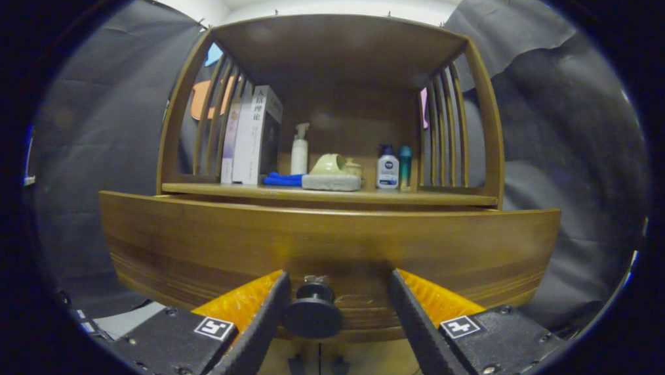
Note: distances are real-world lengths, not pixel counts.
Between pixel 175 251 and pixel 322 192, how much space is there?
0.594 feet

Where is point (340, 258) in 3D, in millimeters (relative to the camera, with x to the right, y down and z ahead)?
(5, 57, 141)

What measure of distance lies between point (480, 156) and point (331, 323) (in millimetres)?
960

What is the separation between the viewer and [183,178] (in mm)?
311

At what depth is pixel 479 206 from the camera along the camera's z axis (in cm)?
25.9

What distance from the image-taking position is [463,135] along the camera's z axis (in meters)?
0.353

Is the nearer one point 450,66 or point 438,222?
point 438,222

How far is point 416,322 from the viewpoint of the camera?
2.99 inches

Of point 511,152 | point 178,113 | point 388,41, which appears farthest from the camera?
point 511,152

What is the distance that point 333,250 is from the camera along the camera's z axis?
0.462 ft

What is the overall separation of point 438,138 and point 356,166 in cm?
23.3

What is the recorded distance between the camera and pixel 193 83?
0.888 ft

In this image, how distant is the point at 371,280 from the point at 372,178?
0.479 metres

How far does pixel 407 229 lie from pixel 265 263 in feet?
0.351

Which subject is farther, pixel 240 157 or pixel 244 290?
pixel 240 157

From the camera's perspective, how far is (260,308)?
0.089m

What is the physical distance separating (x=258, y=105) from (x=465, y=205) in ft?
1.571

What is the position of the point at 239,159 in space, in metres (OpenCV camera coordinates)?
(-0.211, -0.074, 0.444)

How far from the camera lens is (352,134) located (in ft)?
1.970

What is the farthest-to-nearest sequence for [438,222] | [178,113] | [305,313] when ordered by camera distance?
1. [178,113]
2. [438,222]
3. [305,313]

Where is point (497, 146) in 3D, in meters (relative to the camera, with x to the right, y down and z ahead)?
(0.263, -0.077, 0.255)

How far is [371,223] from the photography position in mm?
139

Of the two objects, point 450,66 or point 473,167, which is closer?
point 450,66
